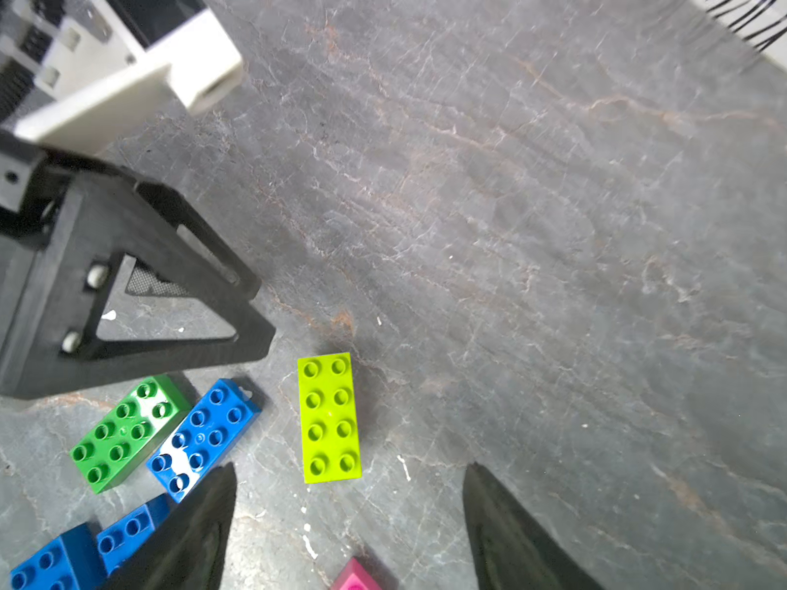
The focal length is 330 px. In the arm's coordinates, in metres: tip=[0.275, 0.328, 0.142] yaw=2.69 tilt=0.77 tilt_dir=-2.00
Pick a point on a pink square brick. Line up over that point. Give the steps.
Pink square brick: at (354, 570)
Where the gripper would land: (357, 446)
Error right in the picture ≈ -0.001 m
Error up in the picture ≈ -0.064 m
Picture right, in the arm's axes = (cos(yaw), sin(yaw)) = (cos(2.69), sin(2.69)) = (-0.900, 0.436)
Picture up, in the arm's axes = (-sin(yaw), cos(yaw)) = (-0.436, -0.900)
Move = error right × picture right + error up × picture up = -0.001 × (-0.900, 0.436) + (-0.064) × (-0.436, -0.900) = (0.029, 0.057) m
Goal = tip + move = (0.275, 0.328) + (0.029, 0.057) = (0.304, 0.385) m
Length of the move = √(0.029² + 0.057²) = 0.064 m
Lined up to begin with (within 0.02 m)? 0.064 ≥ 0.02, so no
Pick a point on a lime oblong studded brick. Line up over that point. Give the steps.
Lime oblong studded brick: at (327, 394)
Where the gripper would land: (357, 446)
Error right in the picture ≈ -0.017 m
Error up in the picture ≈ 0.026 m
Picture right, in the arm's axes = (cos(yaw), sin(yaw)) = (cos(2.69), sin(2.69)) = (-0.900, 0.436)
Picture up, in the arm's axes = (-sin(yaw), cos(yaw)) = (-0.436, -0.900)
Move = error right × picture right + error up × picture up = -0.017 × (-0.900, 0.436) + 0.026 × (-0.436, -0.900) = (0.004, -0.031) m
Goal = tip + move = (0.275, 0.328) + (0.004, -0.031) = (0.279, 0.297) m
Length of the move = √(0.004² + (-0.031)²) = 0.031 m
Lined up to begin with (within 0.02 m)? 0.031 ≥ 0.02, so no
